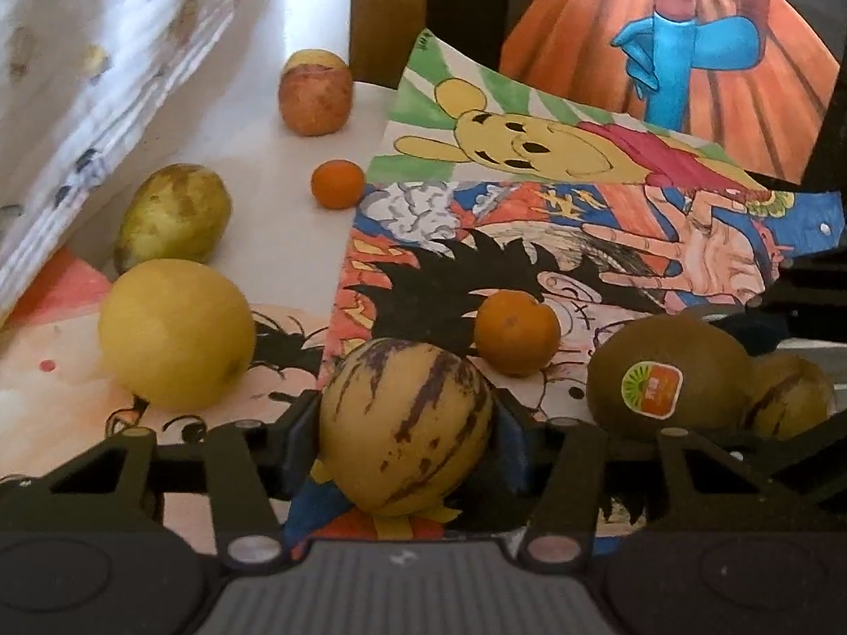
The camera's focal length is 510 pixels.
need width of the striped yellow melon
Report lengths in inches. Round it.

Roughly 2 inches

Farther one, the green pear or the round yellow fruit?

The green pear

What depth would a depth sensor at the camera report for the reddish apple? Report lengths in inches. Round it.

Roughly 15 inches

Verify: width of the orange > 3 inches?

No

